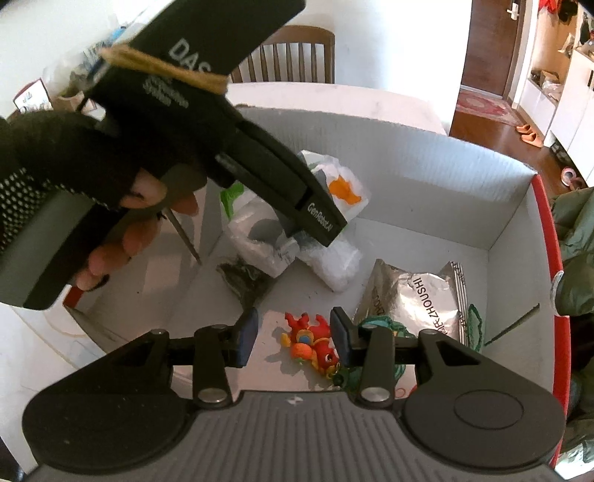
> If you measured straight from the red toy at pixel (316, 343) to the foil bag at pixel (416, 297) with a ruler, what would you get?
around 7.8 cm
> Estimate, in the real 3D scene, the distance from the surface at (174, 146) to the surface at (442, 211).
around 22.0 cm
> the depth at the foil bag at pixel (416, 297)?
around 17.5 cm
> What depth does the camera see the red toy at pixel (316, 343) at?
around 19.3 cm
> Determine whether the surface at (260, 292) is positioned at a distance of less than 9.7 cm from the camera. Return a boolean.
false
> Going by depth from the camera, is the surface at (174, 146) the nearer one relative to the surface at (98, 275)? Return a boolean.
true
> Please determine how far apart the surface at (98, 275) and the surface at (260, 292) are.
around 12.9 cm
